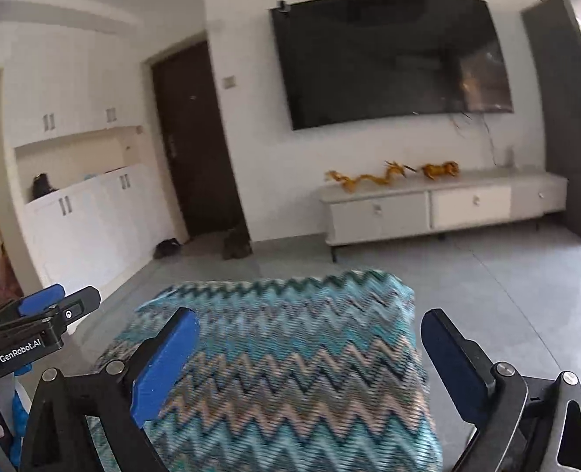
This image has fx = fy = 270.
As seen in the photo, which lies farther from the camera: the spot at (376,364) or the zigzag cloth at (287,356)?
The zigzag cloth at (287,356), I'd say.

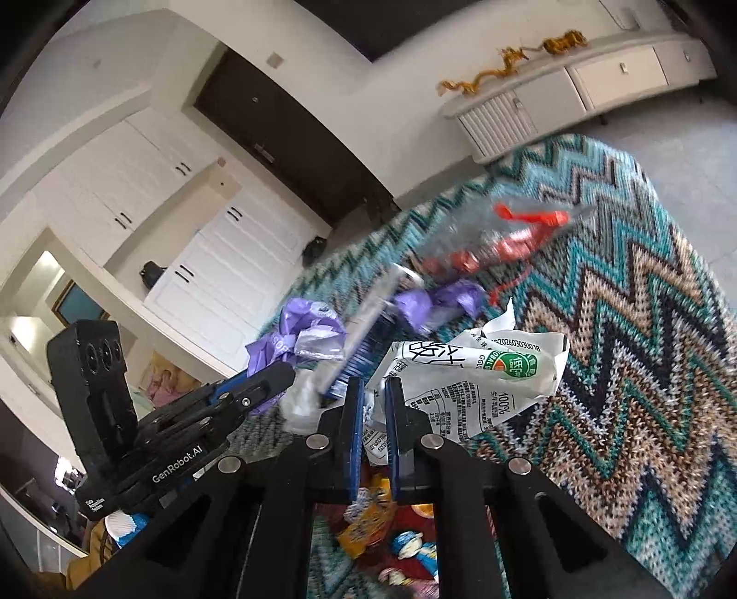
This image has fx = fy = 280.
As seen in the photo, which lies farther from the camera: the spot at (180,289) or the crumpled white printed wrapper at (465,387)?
The spot at (180,289), I'd say.

